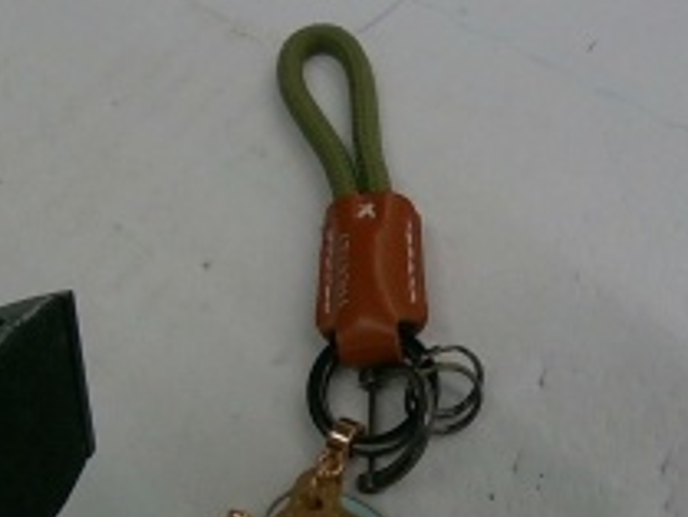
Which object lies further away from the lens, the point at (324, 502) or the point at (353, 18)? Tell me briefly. The point at (353, 18), I'd say.
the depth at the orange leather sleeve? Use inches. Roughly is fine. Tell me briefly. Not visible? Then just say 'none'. 6 inches from the camera.
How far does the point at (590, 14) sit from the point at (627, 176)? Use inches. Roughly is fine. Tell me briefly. Estimated: 2 inches.
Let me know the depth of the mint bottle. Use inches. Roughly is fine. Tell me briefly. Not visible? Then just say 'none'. none
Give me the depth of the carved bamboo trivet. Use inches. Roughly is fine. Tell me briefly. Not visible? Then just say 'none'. none
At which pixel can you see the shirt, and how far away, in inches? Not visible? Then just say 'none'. none
